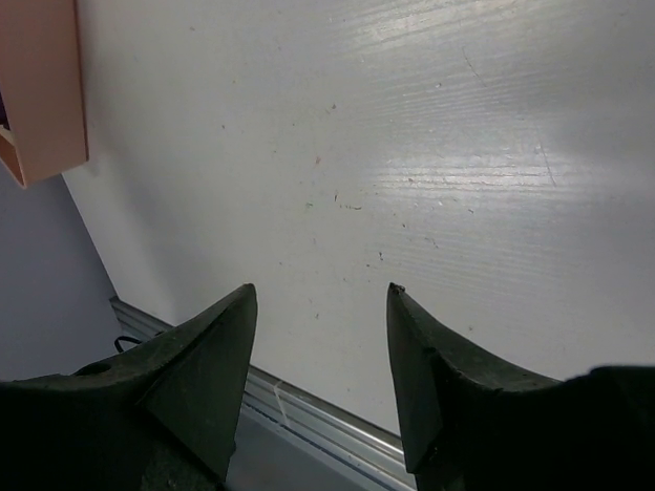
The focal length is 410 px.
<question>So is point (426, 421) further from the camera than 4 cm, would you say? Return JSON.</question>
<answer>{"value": true}</answer>
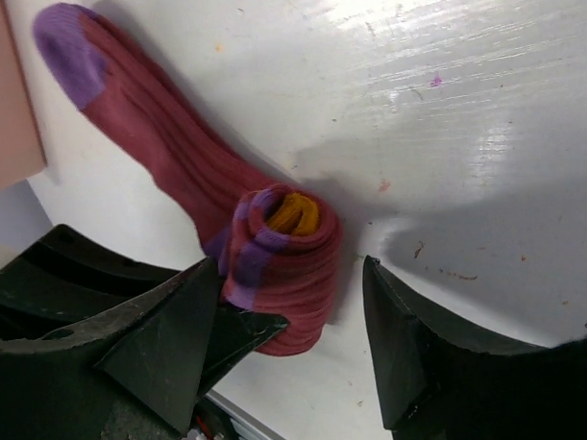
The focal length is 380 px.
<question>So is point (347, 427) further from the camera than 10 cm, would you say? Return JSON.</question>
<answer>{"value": true}</answer>
